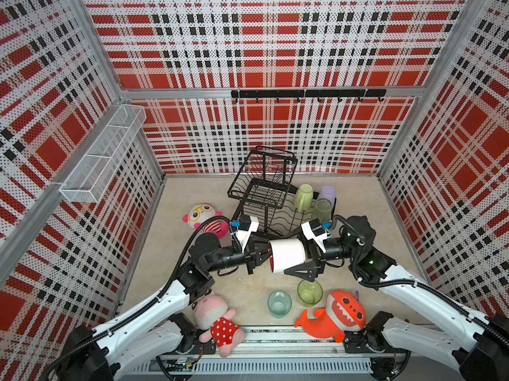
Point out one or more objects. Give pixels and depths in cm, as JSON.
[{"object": "lavender plastic cup", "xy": [328, 191], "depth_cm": 96.2}]
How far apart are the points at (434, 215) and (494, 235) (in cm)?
23.3
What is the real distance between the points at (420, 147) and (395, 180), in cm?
21.9
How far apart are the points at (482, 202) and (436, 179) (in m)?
0.199
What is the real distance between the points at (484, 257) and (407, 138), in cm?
57.1
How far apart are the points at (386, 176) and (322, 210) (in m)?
0.555
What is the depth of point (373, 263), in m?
0.557
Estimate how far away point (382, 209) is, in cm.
109.6
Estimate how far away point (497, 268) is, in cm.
65.7
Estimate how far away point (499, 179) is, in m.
0.649
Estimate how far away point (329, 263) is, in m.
0.657
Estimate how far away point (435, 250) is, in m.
0.898
